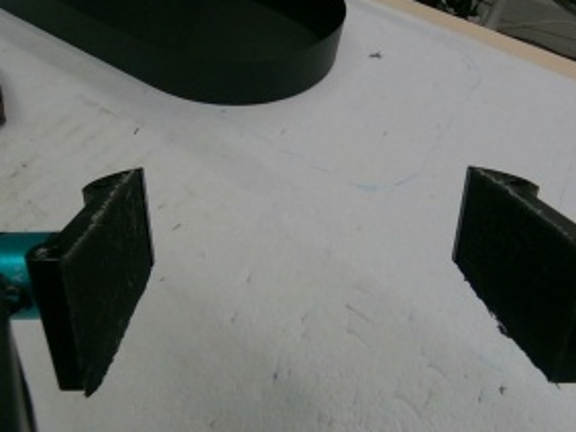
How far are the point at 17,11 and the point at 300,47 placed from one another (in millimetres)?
196

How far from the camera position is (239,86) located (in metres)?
0.253

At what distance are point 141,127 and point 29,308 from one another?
0.591 ft

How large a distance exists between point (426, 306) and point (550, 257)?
0.112 meters

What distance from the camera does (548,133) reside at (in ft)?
0.921

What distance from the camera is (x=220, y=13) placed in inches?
13.08

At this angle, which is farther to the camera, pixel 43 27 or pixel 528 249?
pixel 43 27

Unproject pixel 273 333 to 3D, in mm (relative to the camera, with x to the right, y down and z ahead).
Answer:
(-6, 46, 173)

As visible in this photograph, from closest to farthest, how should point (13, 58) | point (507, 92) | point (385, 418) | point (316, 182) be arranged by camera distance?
point (385, 418)
point (316, 182)
point (13, 58)
point (507, 92)

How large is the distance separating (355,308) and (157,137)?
0.138 meters

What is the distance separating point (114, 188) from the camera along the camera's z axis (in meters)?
0.097

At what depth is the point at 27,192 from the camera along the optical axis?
20.3 cm

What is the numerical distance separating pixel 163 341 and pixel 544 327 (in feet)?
0.419

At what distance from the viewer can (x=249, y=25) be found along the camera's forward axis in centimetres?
32.5

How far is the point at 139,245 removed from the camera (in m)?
0.109

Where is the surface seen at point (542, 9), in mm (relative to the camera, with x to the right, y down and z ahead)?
(1083, -881, 1930)

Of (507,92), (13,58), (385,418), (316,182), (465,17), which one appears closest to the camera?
(385,418)

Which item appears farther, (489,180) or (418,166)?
(418,166)

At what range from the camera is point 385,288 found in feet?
0.634

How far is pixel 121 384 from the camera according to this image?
0.153 meters

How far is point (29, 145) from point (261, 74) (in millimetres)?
129

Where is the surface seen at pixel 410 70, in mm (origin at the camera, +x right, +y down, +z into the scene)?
(84, -101, 310)

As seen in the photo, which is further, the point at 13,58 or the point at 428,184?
the point at 13,58
